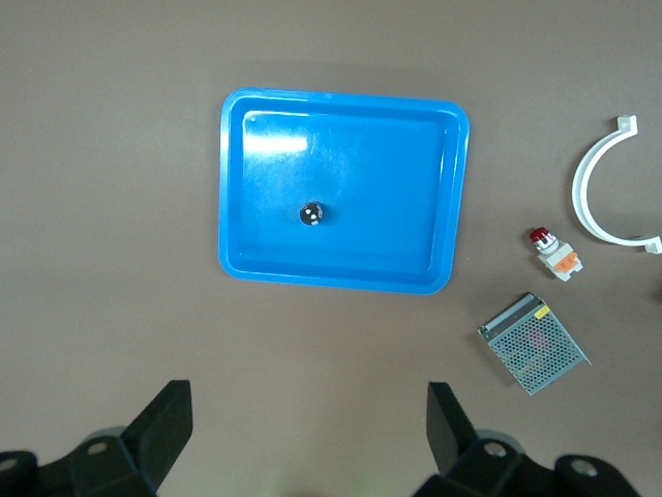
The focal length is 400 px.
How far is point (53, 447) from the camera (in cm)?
67.7
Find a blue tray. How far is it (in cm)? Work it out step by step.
Pixel: (380, 161)
Edge pixels: (221, 180), (459, 199)
Apparent size = sqrt((459 - 221)^2 + (199 - 180)^2) = 239 px
Actual size: about 32.9 cm
Distance from the camera = focal length * actual size / apparent size = 400 * 32.9 / 239 = 55.1 cm
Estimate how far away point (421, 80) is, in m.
0.547
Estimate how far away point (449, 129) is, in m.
0.546
